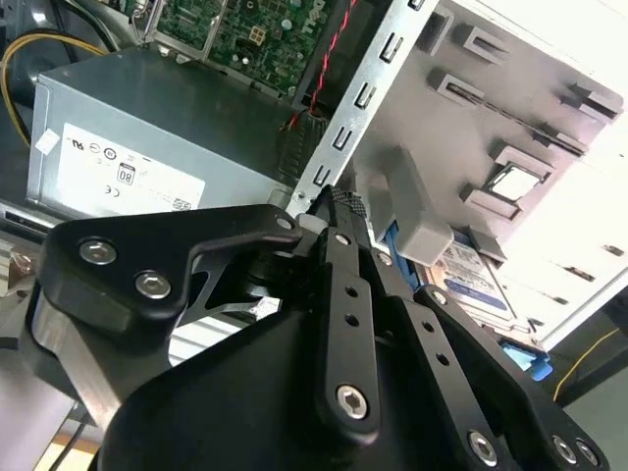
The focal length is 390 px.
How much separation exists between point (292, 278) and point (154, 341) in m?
0.049

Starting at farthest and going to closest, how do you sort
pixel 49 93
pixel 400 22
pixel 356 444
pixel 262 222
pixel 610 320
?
pixel 610 320, pixel 49 93, pixel 400 22, pixel 262 222, pixel 356 444

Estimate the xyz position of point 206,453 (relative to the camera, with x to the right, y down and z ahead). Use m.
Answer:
(-0.015, 0.030, 0.053)

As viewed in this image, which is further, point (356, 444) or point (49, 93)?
point (49, 93)

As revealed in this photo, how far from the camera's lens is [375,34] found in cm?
15.9

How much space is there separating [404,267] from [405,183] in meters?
0.065

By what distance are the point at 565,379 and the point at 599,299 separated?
161.8cm

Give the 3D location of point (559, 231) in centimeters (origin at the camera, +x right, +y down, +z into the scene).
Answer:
(26.0, -0.3, 40.5)

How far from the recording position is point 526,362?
28.0 centimetres

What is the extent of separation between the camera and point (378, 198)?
15.15 inches

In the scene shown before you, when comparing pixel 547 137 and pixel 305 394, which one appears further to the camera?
pixel 547 137

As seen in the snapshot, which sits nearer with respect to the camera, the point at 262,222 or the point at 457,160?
the point at 262,222

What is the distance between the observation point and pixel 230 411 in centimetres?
6.0

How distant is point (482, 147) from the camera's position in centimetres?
35.2

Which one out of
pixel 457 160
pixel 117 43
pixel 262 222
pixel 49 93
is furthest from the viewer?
pixel 457 160

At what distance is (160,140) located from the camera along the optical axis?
0.205m

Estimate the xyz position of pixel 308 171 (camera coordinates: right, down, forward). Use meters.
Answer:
(-0.002, -0.031, 0.197)

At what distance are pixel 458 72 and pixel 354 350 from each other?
12.24 inches

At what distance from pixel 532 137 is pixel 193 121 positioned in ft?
0.956

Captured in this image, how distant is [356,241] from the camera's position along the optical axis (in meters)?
0.127

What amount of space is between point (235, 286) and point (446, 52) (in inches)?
11.46

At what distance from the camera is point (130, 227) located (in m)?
0.083

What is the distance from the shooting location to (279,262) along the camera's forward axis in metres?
0.110
